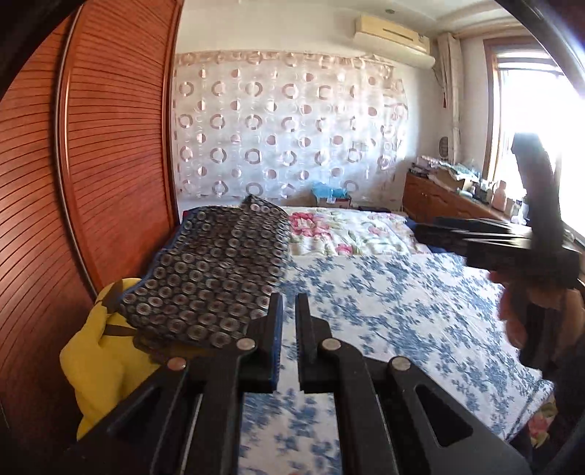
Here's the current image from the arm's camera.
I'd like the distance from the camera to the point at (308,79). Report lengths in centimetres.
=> 164.3 centimetres.
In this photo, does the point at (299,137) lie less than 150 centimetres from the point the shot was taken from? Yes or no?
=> no
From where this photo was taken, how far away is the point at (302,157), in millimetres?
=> It's 2004 millimetres away.
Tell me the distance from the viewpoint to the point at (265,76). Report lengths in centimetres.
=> 160.0 centimetres, roughly.
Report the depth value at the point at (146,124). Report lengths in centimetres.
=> The point at (146,124) sits about 75.1 centimetres away.
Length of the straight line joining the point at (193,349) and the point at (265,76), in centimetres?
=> Approximately 213.2 centimetres.
